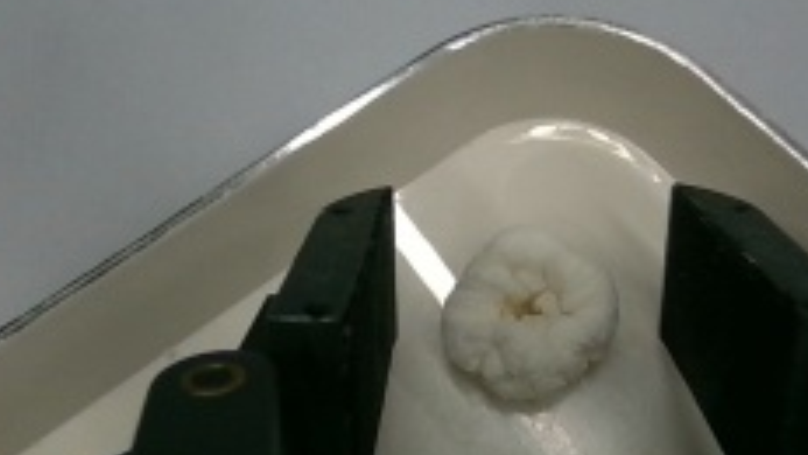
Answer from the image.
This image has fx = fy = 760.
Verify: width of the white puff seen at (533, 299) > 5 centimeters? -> No.
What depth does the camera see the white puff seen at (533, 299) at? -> That's 10.4 centimeters.
